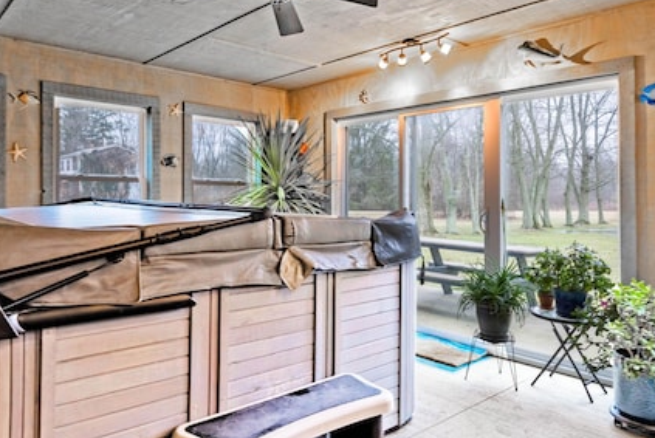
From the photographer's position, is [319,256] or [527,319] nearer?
[319,256]

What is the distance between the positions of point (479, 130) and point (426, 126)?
24.9 inches

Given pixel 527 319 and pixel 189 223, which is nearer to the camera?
pixel 189 223

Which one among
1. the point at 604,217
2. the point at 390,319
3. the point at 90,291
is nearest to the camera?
the point at 90,291

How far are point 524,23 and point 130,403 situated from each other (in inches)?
146

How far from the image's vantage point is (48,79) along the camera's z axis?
166 inches

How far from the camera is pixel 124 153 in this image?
486 cm

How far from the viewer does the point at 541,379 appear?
363 cm

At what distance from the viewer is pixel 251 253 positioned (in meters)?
2.03

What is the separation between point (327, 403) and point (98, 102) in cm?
389

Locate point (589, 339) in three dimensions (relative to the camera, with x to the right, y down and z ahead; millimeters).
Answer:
(1777, 820, 3315)

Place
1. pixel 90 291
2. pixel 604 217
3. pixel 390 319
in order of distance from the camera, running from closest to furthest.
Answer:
pixel 90 291, pixel 390 319, pixel 604 217

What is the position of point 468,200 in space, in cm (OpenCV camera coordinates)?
(131, -18, 448)

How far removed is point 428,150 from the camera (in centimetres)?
486

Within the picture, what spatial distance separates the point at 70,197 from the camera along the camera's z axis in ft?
14.7

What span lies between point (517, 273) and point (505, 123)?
1.30m

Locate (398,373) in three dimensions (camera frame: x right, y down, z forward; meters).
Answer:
(0.41, 0.89, 2.79)

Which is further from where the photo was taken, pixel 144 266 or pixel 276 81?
pixel 276 81

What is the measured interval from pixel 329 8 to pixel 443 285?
287 cm

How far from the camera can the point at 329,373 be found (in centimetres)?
240

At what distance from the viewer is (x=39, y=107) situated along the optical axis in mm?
4196

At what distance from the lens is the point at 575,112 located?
154 inches

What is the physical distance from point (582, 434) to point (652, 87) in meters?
2.28
